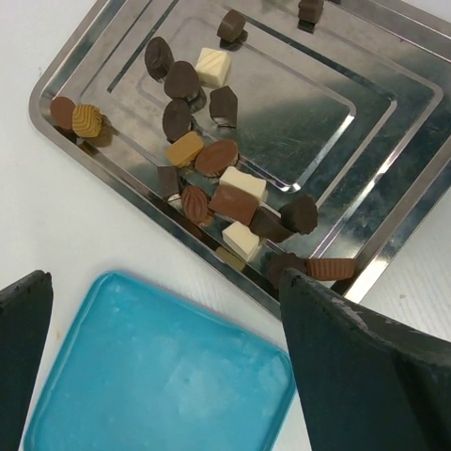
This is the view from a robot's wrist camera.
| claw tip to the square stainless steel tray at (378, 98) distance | 26.8 centimetres |
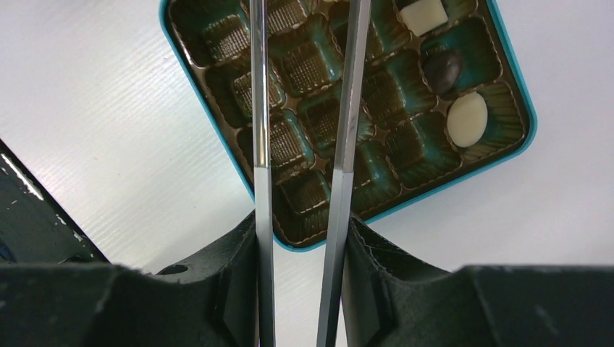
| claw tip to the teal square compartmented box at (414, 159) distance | 10.6 centimetres |
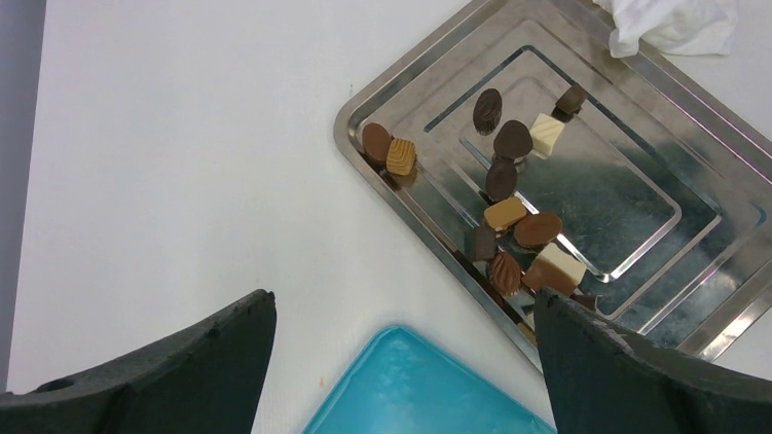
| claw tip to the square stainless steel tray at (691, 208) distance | 30.7 centimetres |
